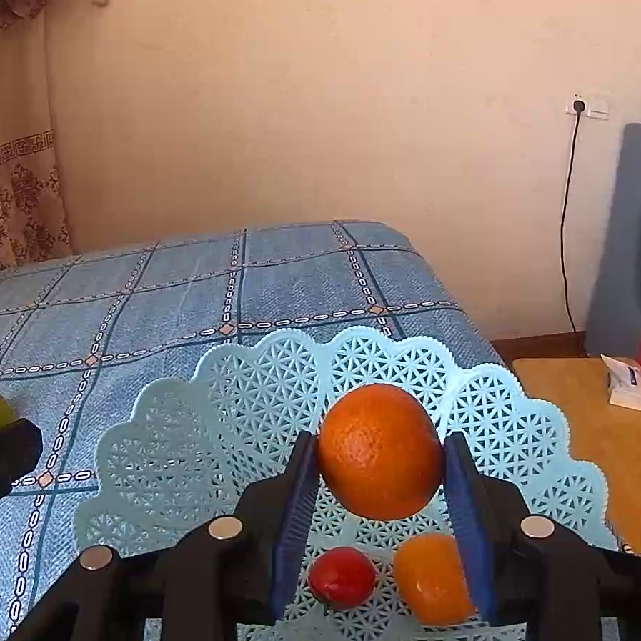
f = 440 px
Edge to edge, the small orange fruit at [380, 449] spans 0.032 metres.
